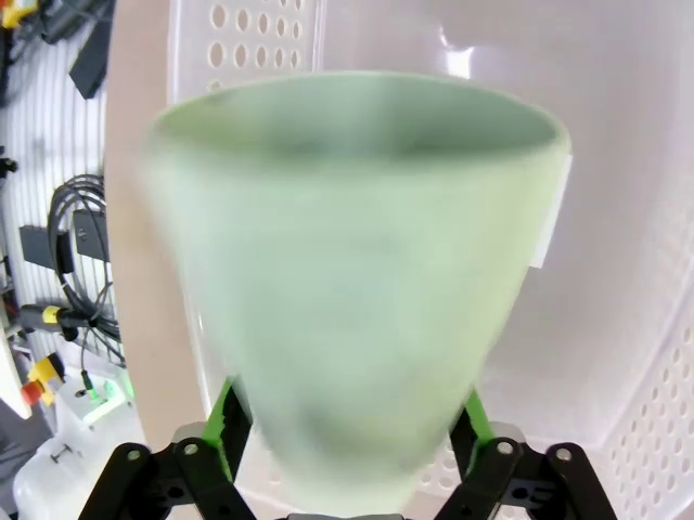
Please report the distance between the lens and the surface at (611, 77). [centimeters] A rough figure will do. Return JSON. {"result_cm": 13}
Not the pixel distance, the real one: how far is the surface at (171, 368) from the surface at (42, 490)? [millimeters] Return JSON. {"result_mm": 354}
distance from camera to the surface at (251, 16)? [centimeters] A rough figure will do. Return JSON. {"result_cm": 10}
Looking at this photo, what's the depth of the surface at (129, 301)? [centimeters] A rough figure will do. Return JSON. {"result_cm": 25}
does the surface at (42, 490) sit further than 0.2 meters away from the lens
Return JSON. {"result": true}
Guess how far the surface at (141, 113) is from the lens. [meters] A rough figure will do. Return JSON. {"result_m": 0.20}
